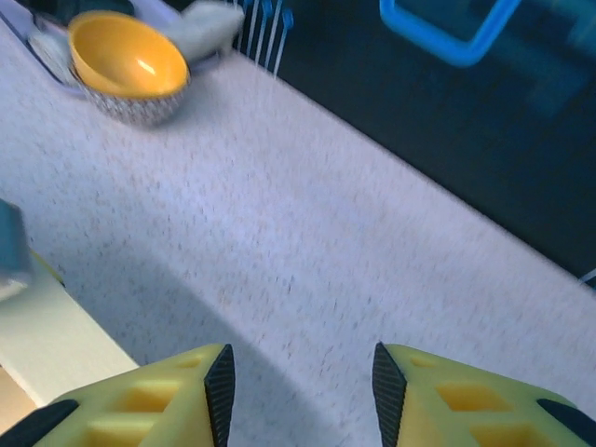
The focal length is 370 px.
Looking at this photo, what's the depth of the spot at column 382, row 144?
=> It's 0.509 m away.
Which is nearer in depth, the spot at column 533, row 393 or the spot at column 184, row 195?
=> That would be the spot at column 533, row 393.
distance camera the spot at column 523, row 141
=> The spot at column 523, row 141 sits about 0.405 m away.
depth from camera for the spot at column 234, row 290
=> It's about 0.328 m away.
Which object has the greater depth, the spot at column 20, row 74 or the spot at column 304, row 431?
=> The farther one is the spot at column 20, row 74.
